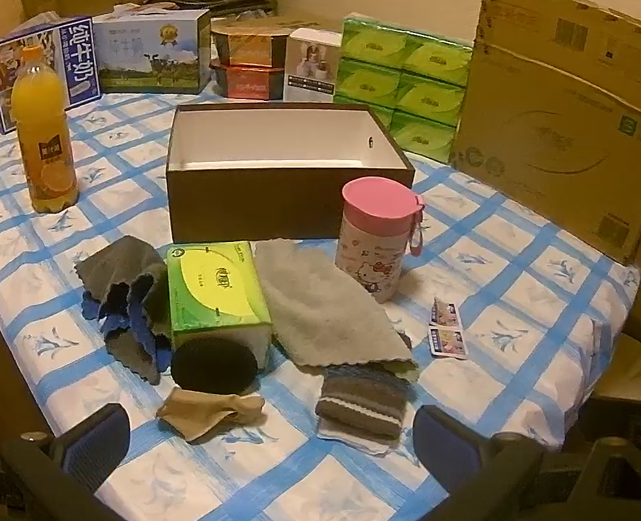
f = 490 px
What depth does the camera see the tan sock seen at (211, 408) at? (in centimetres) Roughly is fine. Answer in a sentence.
The tan sock seen at (211, 408) sits 43cm from the camera.

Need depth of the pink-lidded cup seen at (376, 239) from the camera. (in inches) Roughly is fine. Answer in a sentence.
In camera coordinates, the pink-lidded cup seen at (376, 239) has a depth of 22in.

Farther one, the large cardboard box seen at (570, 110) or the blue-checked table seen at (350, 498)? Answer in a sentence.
Between the large cardboard box seen at (570, 110) and the blue-checked table seen at (350, 498), the more distant from the lens is the large cardboard box.

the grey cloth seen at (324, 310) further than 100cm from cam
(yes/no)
No

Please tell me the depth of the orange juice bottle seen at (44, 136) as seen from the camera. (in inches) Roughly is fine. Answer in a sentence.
Seen from the camera, the orange juice bottle seen at (44, 136) lies at a depth of 25in.

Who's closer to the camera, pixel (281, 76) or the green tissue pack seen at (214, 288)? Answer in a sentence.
Comparing pixel (281, 76) and the green tissue pack seen at (214, 288), the smaller distance from the camera belongs to the green tissue pack seen at (214, 288).

